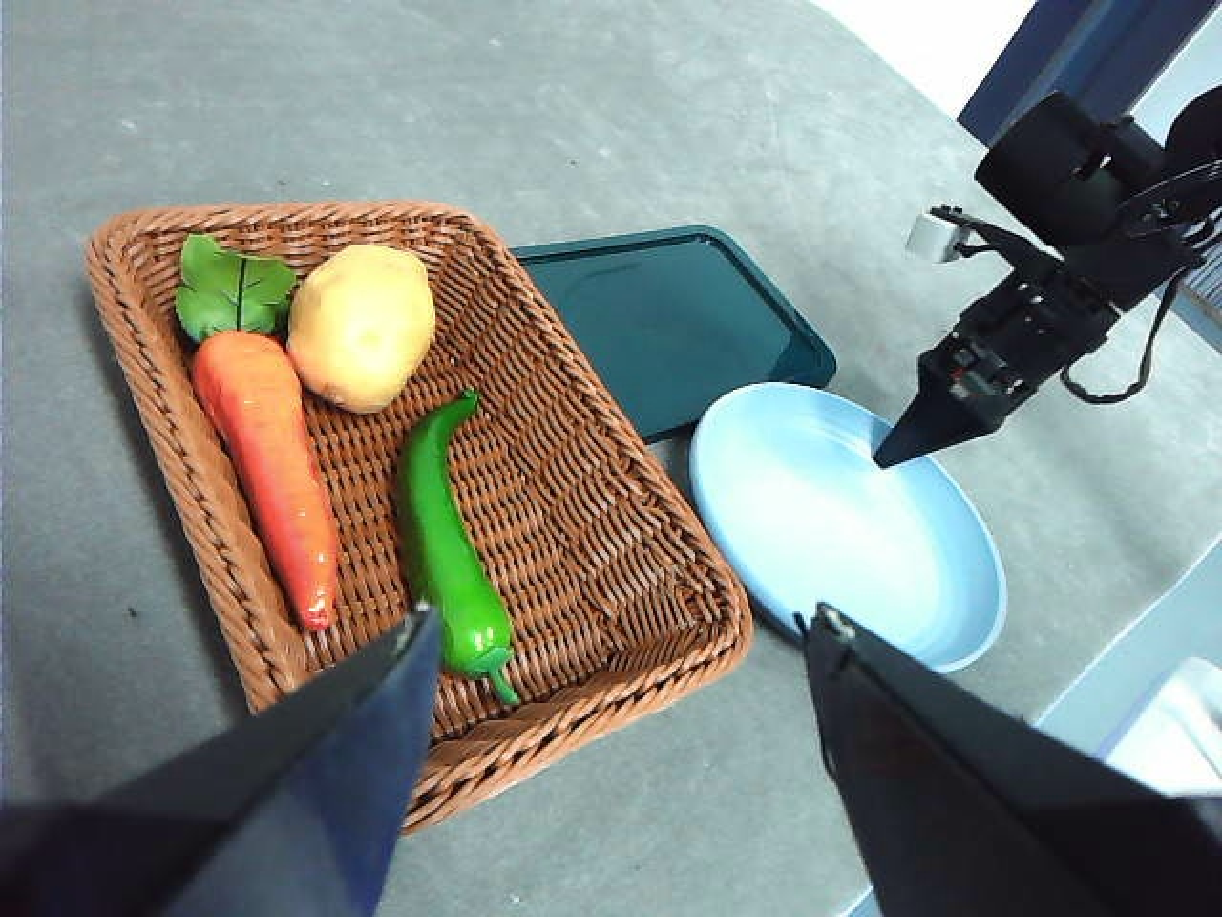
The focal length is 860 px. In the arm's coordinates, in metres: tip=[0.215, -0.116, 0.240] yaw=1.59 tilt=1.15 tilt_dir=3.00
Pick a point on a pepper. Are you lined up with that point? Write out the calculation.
Pepper: pixel (443, 549)
Where the gripper would land if lowered straight down: below the image
Gap right in the image ~ -0.015 m
Gap up in the image ~ 0.145 m
Image right, in the arm's axes = (cos(yaw), sin(yaw)) = (cos(1.59), sin(1.59)) = (-0.019, 1.000)
Image up, in the arm's axes = (-sin(yaw), cos(yaw)) = (-1.000, -0.019)
Move = gap right * image right + gap up * image up = -0.015 * (-0.019, 1.000) + 0.145 * (-1.000, -0.019) = (-0.145, -0.018) m
Target = tip + move = (0.215, -0.116) + (-0.145, -0.018) = (0.070, -0.134) m
Distance to move = sqrt((-0.145)**2 + (-0.018)**2) = 0.146 m
Lined up (within 0.02 m)? 0.146 >= 0.02, so no
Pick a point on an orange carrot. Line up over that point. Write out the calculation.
Orange carrot: pixel (273, 465)
Where the gripper would land if lowered straight down: below the image
Gap right in the image ~ -0.087 m
Gap up in the image ~ 0.168 m
Image right, in the arm's axes = (cos(yaw), sin(yaw)) = (cos(1.59), sin(1.59)) = (-0.019, 1.000)
Image up, in the arm's axes = (-sin(yaw), cos(yaw)) = (-1.000, -0.019)
Move = gap right * image right + gap up * image up = -0.087 * (-0.019, 1.000) + 0.168 * (-1.000, -0.019) = (-0.166, -0.090) m
Target = tip + move = (0.215, -0.116) + (-0.166, -0.090) = (0.049, -0.206) m
Distance to move = sqrt((-0.166)**2 + (-0.090)**2) = 0.189 m
Already lined up (within 0.02 m)? 0.189 >= 0.02, so no
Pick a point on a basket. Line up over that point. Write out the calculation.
Basket: pixel (631, 553)
Where the gripper would land if lowered straight down: below the image
Gap right in the image ~ 0.069 m
Gap up in the image ~ 0.171 m
Image right, in the arm's axes = (cos(yaw), sin(yaw)) = (cos(1.59), sin(1.59)) = (-0.019, 1.000)
Image up, in the arm's axes = (-sin(yaw), cos(yaw)) = (-1.000, -0.019)
Move = gap right * image right + gap up * image up = 0.069 * (-0.019, 1.000) + 0.171 * (-1.000, -0.019) = (-0.172, 0.066) m
Target = tip + move = (0.215, -0.116) + (-0.172, 0.066) = (0.043, -0.050) m
Distance to move = sqrt((-0.172)**2 + 0.066**2) = 0.184 m
Already lined up (within 0.02 m)? 0.184 >= 0.02, so no
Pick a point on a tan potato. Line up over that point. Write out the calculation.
Tan potato: pixel (363, 325)
Where the gripper would land if lowered straight down: below the image
Gap right in the image ~ -0.069 m
Gap up in the image ~ 0.234 m
Image right, in the arm's axes = (cos(yaw), sin(yaw)) = (cos(1.59), sin(1.59)) = (-0.019, 1.000)
Image up, in the arm's axes = (-sin(yaw), cos(yaw)) = (-1.000, -0.019)
Move = gap right * image right + gap up * image up = -0.069 * (-0.019, 1.000) + 0.234 * (-1.000, -0.019) = (-0.233, -0.073) m
Target = tip + move = (0.215, -0.116) + (-0.233, -0.073) = (-0.018, -0.189) m
Distance to move = sqrt((-0.233)**2 + (-0.073)**2) = 0.244 m
Already lined up (within 0.02 m)? 0.244 >= 0.02, so no
